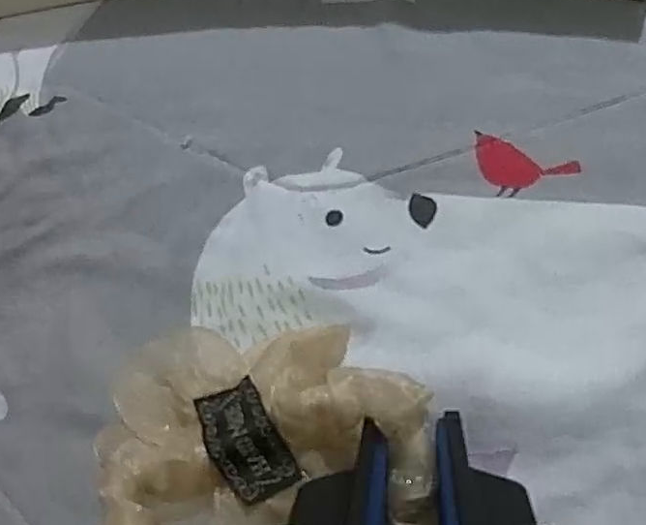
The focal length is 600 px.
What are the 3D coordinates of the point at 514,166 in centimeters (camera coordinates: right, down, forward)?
(5.3, -2.7, 15.8)

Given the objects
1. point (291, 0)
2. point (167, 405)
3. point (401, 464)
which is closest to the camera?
point (401, 464)

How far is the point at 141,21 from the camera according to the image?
0.233 meters

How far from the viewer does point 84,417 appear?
150 mm

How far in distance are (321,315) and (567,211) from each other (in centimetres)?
7.0

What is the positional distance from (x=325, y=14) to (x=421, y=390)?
0.151 meters

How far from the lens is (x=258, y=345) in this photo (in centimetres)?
13.6

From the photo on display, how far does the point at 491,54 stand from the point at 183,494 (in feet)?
0.518

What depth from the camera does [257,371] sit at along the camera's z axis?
0.128 meters

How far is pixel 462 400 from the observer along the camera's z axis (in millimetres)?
131

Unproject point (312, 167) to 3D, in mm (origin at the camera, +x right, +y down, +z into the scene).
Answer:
(-3, -28, 173)

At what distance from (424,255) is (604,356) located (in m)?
0.052

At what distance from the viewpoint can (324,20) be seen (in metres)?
0.206

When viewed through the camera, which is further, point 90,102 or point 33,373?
point 90,102

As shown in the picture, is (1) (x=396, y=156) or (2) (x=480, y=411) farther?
(1) (x=396, y=156)

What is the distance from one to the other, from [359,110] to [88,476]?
0.431 feet

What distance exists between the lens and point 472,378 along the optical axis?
0.435 ft

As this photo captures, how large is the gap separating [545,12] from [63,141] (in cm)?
18.1

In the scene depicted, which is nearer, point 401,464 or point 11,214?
point 401,464

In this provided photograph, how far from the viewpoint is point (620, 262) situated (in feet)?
0.451

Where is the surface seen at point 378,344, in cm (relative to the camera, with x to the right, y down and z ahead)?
(1.3, 2.0, 14.2)

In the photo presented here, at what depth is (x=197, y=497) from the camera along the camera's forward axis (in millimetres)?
123

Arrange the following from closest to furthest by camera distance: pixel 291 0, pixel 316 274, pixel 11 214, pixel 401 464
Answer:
1. pixel 401 464
2. pixel 316 274
3. pixel 11 214
4. pixel 291 0
